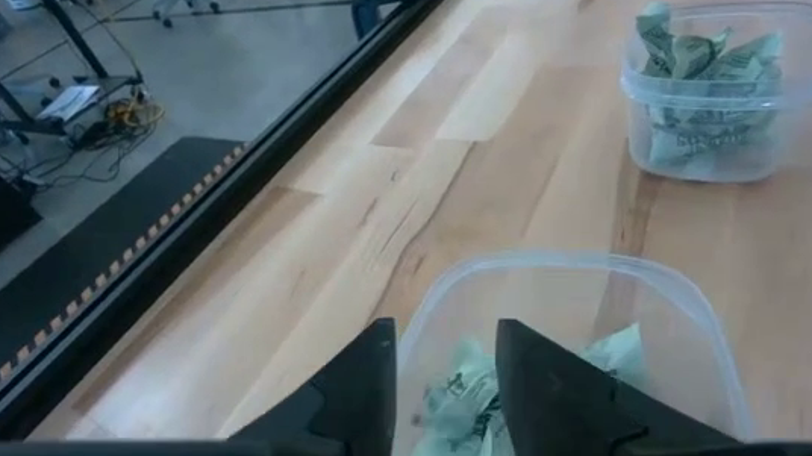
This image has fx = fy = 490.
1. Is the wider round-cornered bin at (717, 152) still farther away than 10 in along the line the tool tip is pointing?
no
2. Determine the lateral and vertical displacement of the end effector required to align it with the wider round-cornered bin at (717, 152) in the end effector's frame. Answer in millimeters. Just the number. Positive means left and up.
-134, 23
